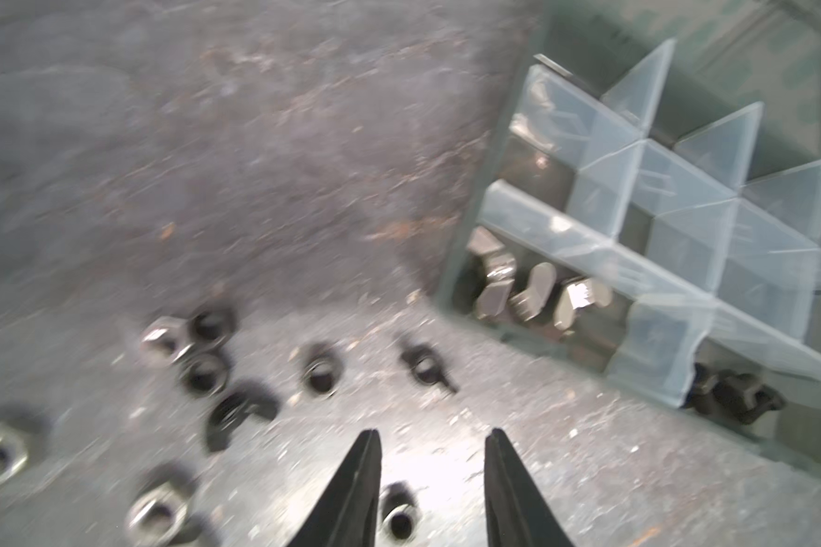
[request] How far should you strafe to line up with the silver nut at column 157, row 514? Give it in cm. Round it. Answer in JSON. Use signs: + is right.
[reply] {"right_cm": -14}
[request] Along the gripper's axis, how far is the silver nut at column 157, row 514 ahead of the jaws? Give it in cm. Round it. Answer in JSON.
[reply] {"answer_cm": 3}
